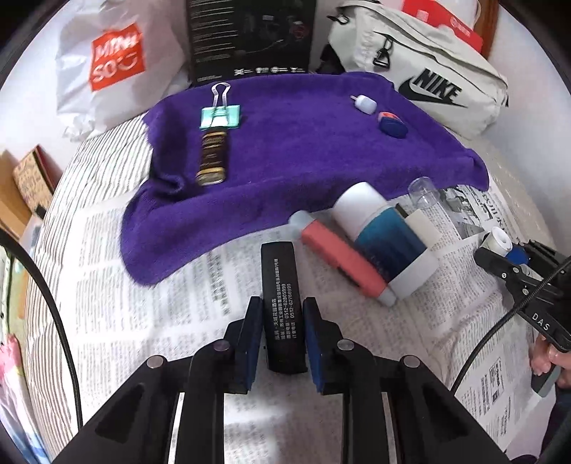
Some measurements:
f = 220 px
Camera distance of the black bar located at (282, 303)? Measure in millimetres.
I'd estimate 115 millimetres.
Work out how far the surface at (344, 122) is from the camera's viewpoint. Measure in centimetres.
22.4 centimetres or so.
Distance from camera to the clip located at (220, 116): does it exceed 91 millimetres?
yes
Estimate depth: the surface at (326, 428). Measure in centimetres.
I'd estimate 8.8 centimetres.
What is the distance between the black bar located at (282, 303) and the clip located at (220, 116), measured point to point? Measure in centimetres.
Around 20.1 centimetres, point to point.
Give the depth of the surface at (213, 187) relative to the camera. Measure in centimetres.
Maybe 16.4 centimetres.
